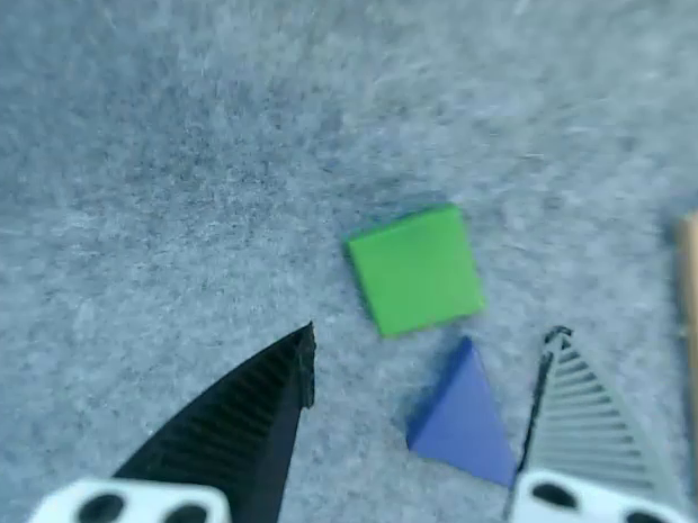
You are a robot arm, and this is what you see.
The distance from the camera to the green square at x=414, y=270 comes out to 15.5 cm.
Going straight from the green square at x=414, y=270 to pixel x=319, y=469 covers 9.1 cm.
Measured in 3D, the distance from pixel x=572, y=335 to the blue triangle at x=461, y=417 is 4.7 cm.
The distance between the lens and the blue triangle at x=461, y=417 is 17.3 cm.
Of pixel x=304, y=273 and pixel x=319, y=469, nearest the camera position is pixel x=304, y=273.
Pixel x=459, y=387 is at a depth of 16.9 cm.
